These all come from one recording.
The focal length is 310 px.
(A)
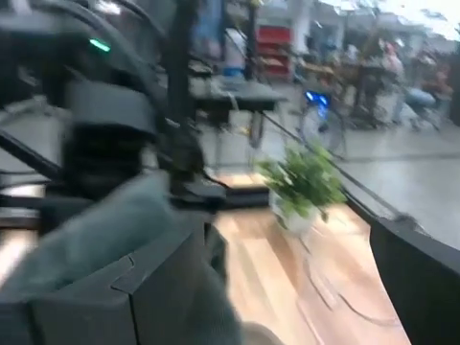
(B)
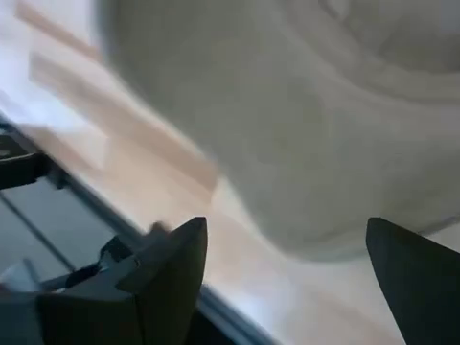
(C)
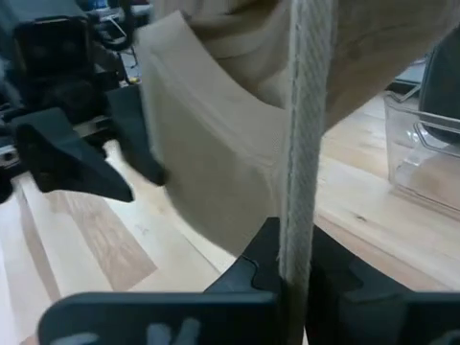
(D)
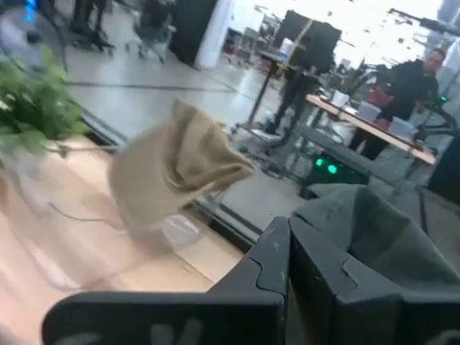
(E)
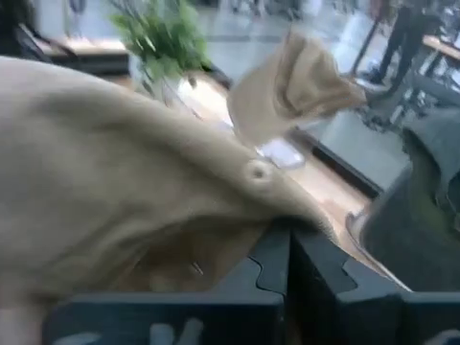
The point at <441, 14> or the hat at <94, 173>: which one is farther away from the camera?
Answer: The more distant is the point at <441, 14>.
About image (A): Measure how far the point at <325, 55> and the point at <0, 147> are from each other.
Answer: Roughly 446.8 centimeters.
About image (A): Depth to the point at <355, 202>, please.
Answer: About 67.8 centimeters.
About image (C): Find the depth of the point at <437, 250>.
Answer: Estimated at 26.9 centimeters.
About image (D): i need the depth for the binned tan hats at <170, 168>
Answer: Approximately 49.5 centimeters.
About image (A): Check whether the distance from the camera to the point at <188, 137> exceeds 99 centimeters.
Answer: Nope.
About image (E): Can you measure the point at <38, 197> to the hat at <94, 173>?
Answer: roughly 2.0 centimeters
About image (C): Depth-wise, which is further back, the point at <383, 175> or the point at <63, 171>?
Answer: The point at <383, 175> is more distant.
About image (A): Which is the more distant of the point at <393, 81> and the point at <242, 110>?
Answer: The point at <393, 81> is the farther one.
